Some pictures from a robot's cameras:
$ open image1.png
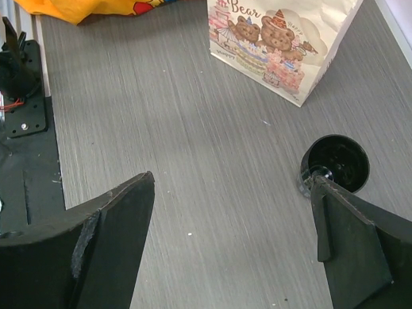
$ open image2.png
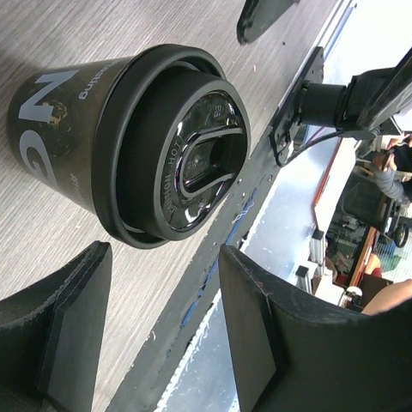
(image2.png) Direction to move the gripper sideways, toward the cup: left.
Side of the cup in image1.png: right.
